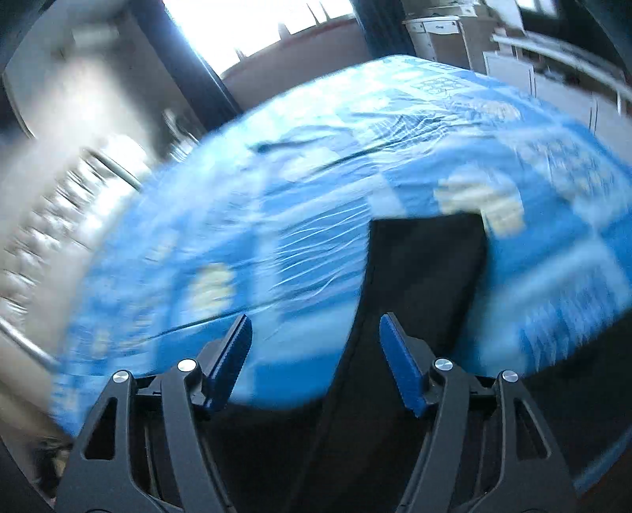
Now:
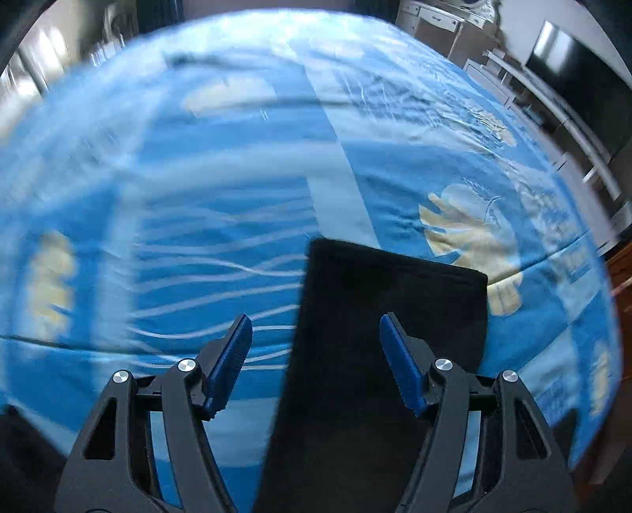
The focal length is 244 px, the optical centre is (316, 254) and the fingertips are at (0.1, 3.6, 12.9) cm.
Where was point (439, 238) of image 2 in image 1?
[448, 204]
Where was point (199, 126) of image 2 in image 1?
[297, 186]
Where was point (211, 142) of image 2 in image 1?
[307, 194]
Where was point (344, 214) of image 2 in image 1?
[387, 208]
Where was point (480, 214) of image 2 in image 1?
[480, 180]
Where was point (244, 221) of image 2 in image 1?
[335, 225]
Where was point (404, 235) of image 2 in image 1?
[424, 208]
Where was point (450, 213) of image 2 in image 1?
[455, 188]
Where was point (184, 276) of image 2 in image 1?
[306, 259]
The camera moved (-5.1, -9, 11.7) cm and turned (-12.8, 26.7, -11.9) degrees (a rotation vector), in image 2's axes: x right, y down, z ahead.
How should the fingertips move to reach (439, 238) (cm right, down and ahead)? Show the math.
Match in image 1: (448, 204)
Lens distortion: too large to triangulate
Estimated depth ≈ 17.3 cm
Right of the camera ≈ 9.6 cm
Down from the camera ≈ -1.3 cm
Offset = (right, down, depth) - fingertips = (9.6, -1.3, 17.3) - (0.1, 3.6, 12.9) = (9.5, -4.9, 4.4) cm
Is that point where the fingertips would close? no
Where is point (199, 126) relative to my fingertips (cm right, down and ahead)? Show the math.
Match in image 1: (297, 186)
Lens distortion: too large to triangulate
Estimated depth ≈ 21.1 cm
Right of the camera ≈ -12.4 cm
Down from the camera ≈ -13.7 cm
Offset = (right, down, depth) - fingertips = (-12.4, -13.7, 21.1) - (0.1, 3.6, 12.9) = (-12.5, -17.3, 8.2) cm
Is that point where the fingertips would close? no
